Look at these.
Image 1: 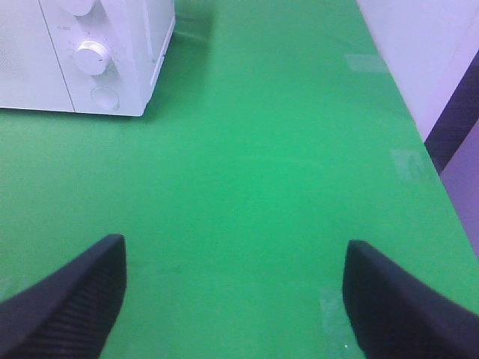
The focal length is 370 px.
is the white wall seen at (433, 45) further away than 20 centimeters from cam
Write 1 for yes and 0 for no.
1
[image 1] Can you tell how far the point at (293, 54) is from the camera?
The camera is 67.1 centimeters from the point at (293, 54).
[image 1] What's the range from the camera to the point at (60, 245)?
38.8 centimeters from the camera.
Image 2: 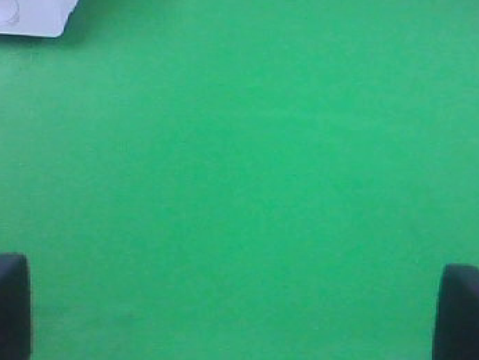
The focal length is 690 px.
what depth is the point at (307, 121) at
It's about 48.6 centimeters away.
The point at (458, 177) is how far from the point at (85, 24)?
Straight line: 30.2 centimeters.
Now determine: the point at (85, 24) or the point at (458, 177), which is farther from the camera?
The point at (85, 24) is further.
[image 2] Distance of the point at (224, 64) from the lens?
Roughly 51.8 centimeters from the viewpoint.
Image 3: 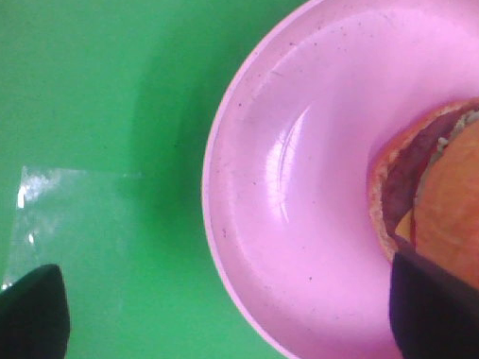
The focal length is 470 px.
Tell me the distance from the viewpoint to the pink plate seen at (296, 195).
I'd estimate 24.7 centimeters.
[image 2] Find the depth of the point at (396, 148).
The point at (396, 148) sits about 47.6 centimeters away.
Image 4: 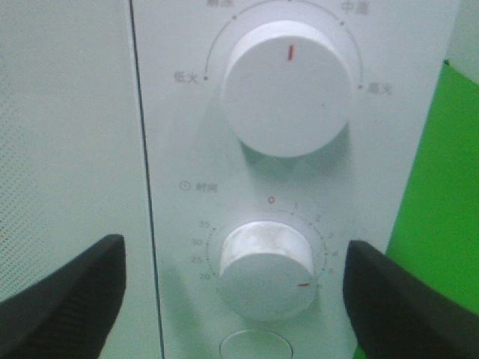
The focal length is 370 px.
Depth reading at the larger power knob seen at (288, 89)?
Roughly 10.2 centimeters.
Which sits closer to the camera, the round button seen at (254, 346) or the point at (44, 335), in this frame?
It's the point at (44, 335).
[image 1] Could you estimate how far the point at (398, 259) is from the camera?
Depth: 40.1 centimeters.
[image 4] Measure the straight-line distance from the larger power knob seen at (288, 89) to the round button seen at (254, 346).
I get 13.0 centimeters.
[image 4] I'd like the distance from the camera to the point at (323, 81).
I'd say 10.1 centimeters.
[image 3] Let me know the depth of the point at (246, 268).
24.1 centimeters.
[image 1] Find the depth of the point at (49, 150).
Roughly 47.8 centimeters.
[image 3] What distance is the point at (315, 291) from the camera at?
Around 25.5 centimeters.
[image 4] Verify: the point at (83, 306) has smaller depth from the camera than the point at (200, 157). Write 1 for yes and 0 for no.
1
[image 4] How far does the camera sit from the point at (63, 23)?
Roughly 11.3 centimeters from the viewpoint.
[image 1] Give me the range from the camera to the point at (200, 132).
I'd say 51.7 centimeters.
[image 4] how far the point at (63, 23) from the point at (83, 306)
Estimated: 8.2 centimeters.
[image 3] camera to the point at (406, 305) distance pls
Around 11.1 centimeters.
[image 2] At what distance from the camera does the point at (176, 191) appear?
It's roughly 44.1 centimeters from the lens.
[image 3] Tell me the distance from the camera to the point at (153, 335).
24.5 centimeters.
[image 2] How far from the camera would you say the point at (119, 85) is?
Approximately 49.7 centimeters.
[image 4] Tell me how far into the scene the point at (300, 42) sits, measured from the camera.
Depth: 9.7 centimeters.
